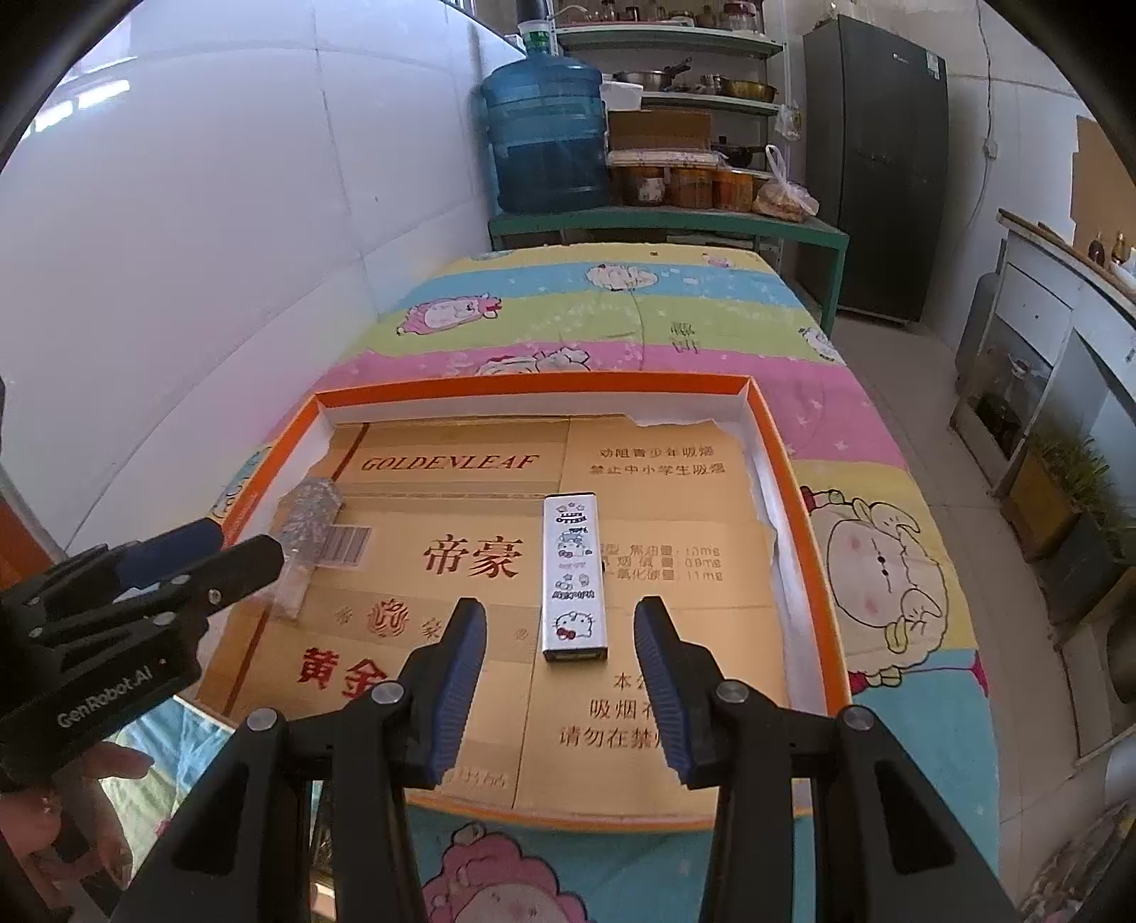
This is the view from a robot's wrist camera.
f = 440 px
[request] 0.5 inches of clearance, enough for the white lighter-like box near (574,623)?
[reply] No
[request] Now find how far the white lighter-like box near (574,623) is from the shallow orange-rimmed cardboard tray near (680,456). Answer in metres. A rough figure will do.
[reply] Approx. 0.12 metres
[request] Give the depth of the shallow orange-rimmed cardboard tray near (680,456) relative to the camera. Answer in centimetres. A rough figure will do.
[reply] Approx. 24 centimetres
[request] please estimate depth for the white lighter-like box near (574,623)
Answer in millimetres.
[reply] Approx. 164 millimetres
